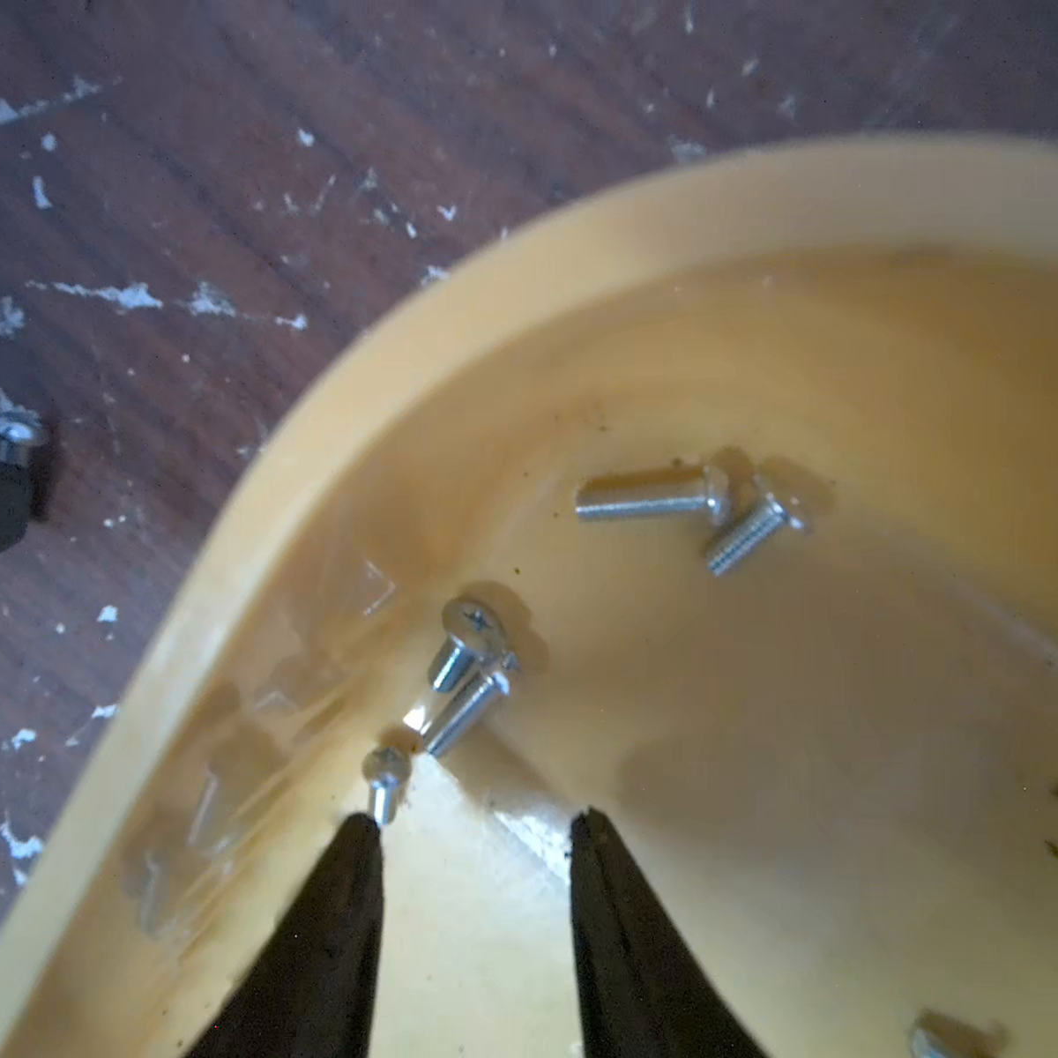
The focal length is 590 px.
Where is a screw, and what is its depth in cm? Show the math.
Pixel: (697, 490)
Endpoints: (578, 490), (729, 496)
Size in pixels = sqrt((729 - 578)^2 + (496 - 490)^2) = 151 px
True size: about 2.4 cm
Depth = focal length * true size / size in pixels = 590 * 2.4 / 151 = 9.4 cm
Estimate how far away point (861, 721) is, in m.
0.098
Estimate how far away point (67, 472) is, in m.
0.124
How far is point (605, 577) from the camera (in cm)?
10.4
